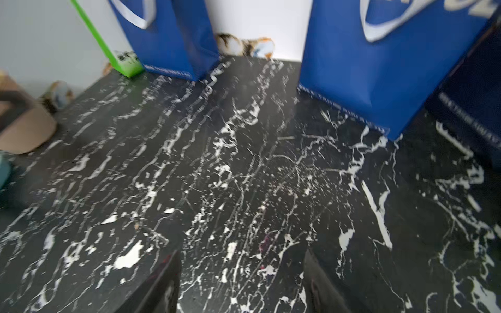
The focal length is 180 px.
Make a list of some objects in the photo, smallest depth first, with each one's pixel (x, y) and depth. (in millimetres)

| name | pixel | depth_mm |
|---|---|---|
| blue paper bag | [377, 62] | 231 |
| blue paper bag | [173, 38] | 372 |
| green and white box | [99, 16] | 405 |

